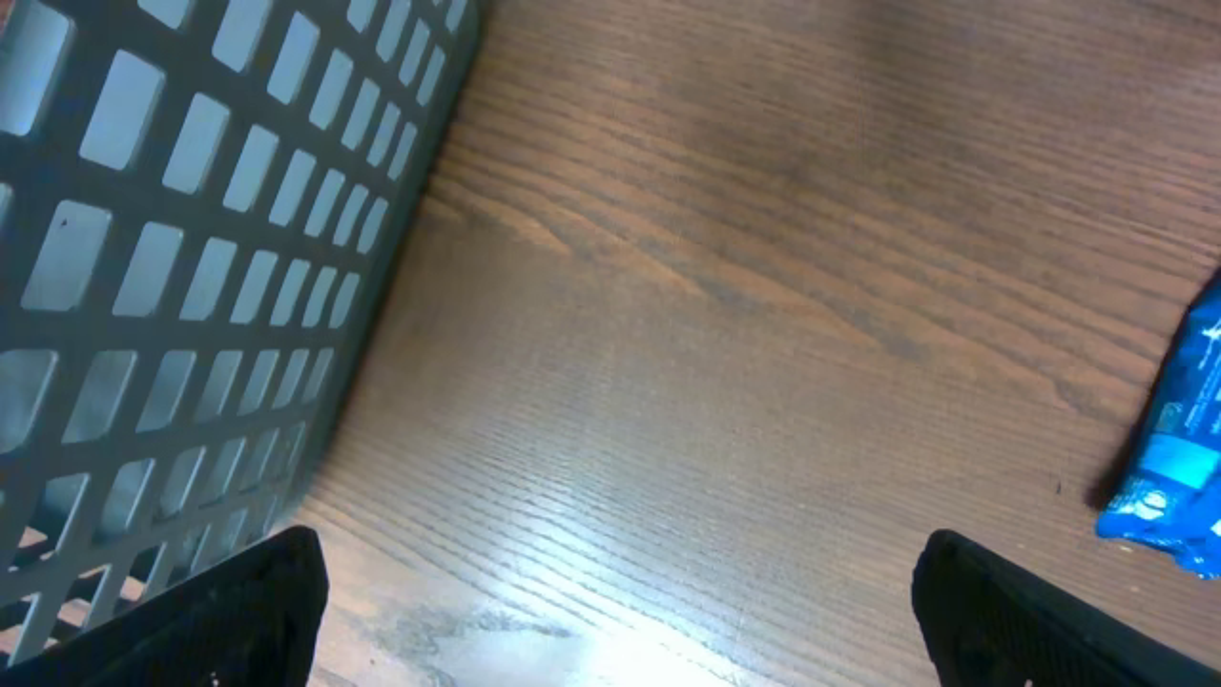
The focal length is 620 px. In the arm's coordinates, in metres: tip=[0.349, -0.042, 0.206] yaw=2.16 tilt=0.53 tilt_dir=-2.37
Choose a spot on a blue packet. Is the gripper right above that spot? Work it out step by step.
Blue packet: at (1164, 508)
Where the gripper would land: (655, 439)
Gap right in the image ≈ 0.222 m
Gap up in the image ≈ -0.023 m
Image right, in the arm's axes = (cos(yaw), sin(yaw)) = (cos(2.16), sin(2.16)) = (-0.556, 0.831)
Image up, in the arm's axes = (-sin(yaw), cos(yaw)) = (-0.831, -0.556)
Move = gap right × image right + gap up × image up = 0.222 × (-0.556, 0.831) + (-0.023) × (-0.831, -0.556) = (-0.104, 0.197) m
New position = tip + move = (0.349, -0.042) + (-0.104, 0.197) = (0.245, 0.155) m
Distance to move = √((-0.104)² + 0.197²) = 0.223 m
Lined up (within 0.02 m)? 0.223 ≥ 0.02, so no
